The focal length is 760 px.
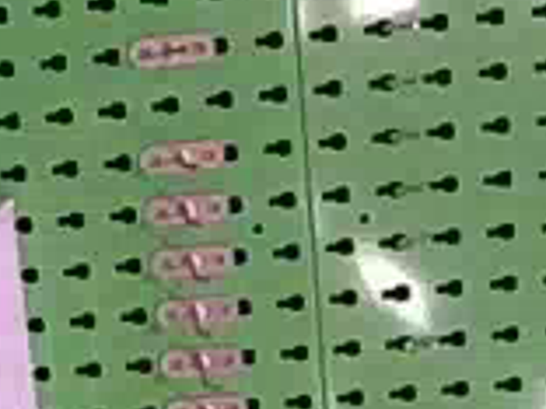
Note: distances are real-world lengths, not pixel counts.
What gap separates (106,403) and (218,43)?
1.205 ft

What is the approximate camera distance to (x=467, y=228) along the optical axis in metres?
0.767

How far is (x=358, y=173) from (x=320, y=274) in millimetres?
103

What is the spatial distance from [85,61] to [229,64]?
133 mm

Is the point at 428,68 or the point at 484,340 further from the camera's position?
the point at 484,340

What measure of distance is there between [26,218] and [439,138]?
396 millimetres

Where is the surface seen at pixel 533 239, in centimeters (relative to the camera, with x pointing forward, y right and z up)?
(78.0, 23.4, -3.0)

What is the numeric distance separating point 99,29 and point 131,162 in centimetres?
12.8

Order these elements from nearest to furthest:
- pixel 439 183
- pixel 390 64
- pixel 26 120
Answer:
1. pixel 26 120
2. pixel 390 64
3. pixel 439 183

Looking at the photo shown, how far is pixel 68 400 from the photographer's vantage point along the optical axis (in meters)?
0.734

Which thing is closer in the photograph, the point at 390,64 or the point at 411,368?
the point at 390,64

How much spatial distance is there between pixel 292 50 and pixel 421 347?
31.0cm

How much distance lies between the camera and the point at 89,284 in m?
0.716

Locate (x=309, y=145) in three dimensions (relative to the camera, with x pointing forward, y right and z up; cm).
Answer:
(72.7, 3.1, 5.6)

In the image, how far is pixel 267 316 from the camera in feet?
2.465

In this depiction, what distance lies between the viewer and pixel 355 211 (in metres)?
0.746

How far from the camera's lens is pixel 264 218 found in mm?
733

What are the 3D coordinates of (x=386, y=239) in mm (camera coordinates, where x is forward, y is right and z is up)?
(784, 105, -32)

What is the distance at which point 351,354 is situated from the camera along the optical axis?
0.786 m

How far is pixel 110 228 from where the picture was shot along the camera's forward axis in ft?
2.328

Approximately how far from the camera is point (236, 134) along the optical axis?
0.714 metres

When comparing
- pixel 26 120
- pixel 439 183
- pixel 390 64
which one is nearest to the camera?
pixel 26 120

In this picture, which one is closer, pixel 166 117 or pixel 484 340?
pixel 166 117
